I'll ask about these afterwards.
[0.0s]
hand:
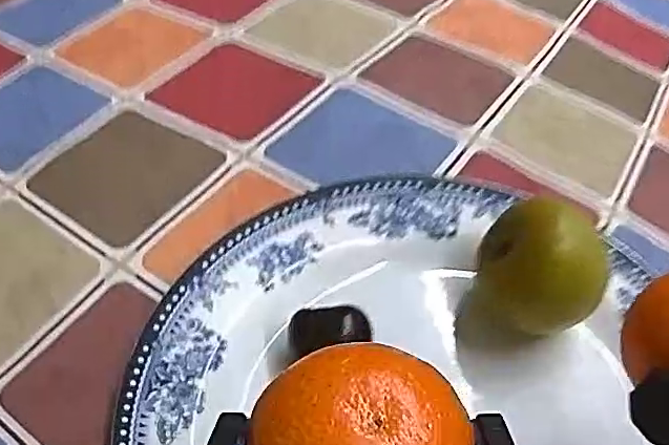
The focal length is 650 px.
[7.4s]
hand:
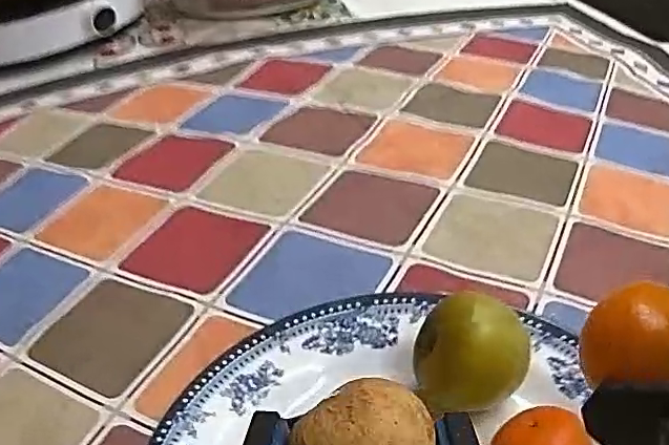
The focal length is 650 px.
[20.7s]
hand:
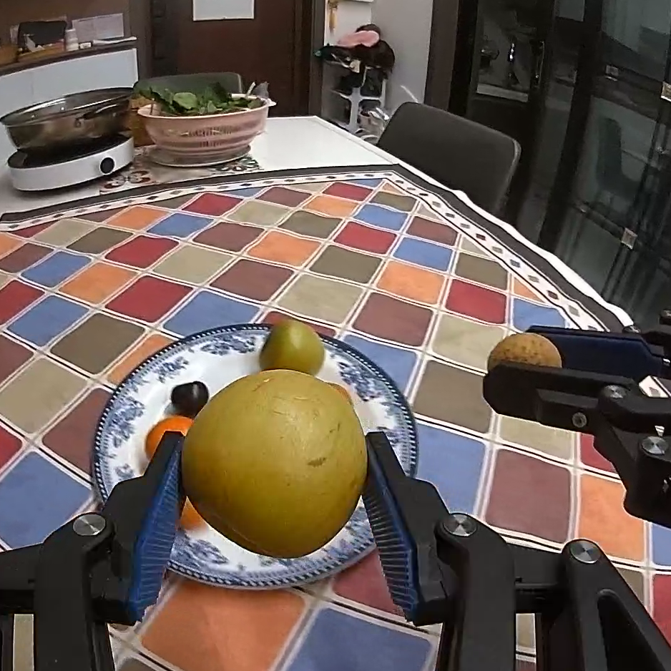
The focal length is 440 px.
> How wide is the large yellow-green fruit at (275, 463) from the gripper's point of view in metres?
0.044 meters.
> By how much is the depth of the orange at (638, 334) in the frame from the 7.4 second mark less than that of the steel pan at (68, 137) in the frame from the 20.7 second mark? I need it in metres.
0.494 meters.
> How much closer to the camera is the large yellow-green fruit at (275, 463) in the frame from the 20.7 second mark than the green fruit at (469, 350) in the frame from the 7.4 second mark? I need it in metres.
0.152 meters.
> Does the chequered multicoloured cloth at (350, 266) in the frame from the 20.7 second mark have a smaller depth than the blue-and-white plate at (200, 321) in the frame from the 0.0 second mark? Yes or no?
No.
